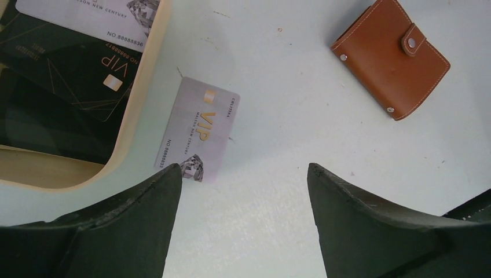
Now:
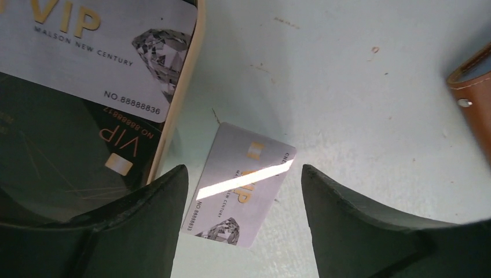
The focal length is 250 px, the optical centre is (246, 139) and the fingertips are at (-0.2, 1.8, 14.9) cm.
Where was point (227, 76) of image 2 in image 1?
[186, 45]
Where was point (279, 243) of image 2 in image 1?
[239, 180]
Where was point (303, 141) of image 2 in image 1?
[243, 90]
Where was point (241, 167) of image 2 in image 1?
[200, 109]
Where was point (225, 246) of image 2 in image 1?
[192, 183]
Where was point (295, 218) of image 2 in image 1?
[249, 156]
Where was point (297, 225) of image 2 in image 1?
[252, 162]
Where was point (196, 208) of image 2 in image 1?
[166, 146]
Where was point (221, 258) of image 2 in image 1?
[189, 195]
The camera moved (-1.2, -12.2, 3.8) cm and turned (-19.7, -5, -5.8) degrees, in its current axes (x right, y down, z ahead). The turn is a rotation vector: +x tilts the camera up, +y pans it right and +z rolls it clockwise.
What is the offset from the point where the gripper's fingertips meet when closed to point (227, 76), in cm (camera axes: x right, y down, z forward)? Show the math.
In image 1: (186, 45)
Lens distortion: small
Without the rotation = (186, 45) rotated by (19.7, 5, 5.8) degrees = (215, -76)
Parallax in y = -76 − 76 = -152 px
Pixels from centre = -76 − 139 = -215 px
Depth = (focal length × move down − pixels from centre × move ahead) / parallax = (250 × (-12.2) − (-215) × 3.8) / (-152) = (-3050 − (-817)) / (-152) = -2233 / (-152) = 14.7 cm
Right of the camera = (x − centre x) × depth / focal length = (227 − 246) × 14.7 / 250 = -1.1 cm
Down from the camera = (y − centre y) × depth / focal length = (76 − 139) × 14.7 / 250 = -3.7 cm
From the fingertips = (right, down, depth) − fingertips = (-1.1, -3.7, 14.7) − (-0.2, 1.8, 14.9) = (-0.9, -5.5, -0.2) cm
Between the fingers? no
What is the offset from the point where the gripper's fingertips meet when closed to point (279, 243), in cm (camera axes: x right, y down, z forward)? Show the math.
In image 1: (239, 180)
Lens distortion: small
Without the rotation = (239, 180) rotated by (19.7, 5, 5.8) degrees = (261, 93)
Parallax in y = 93 − 243 = -150 px
Pixels from centre = 93 − 139 = -46 px
Depth = (focal length × move down − pixels from centre × move ahead) / parallax = (250 × (-12.2) − (-46) × 3.8) / (-150) = (-3050 − (-174.8)) / (-150) = -2875.2 / (-150) = 19.2 cm
Right of the camera = (x − centre x) × depth / focal length = (279 − 246) × 19.2 / 250 = 2.5 cm
Down from the camera = (y − centre y) × depth / focal length = (243 − 139) × 19.2 / 250 = 8.0 cm
From the fingertips = (right, down, depth) − fingertips = (2.5, 8.0, 19.2) − (-0.2, 1.8, 14.9) = (2.7, 6.2, 4.3) cm
Between the fingers? no
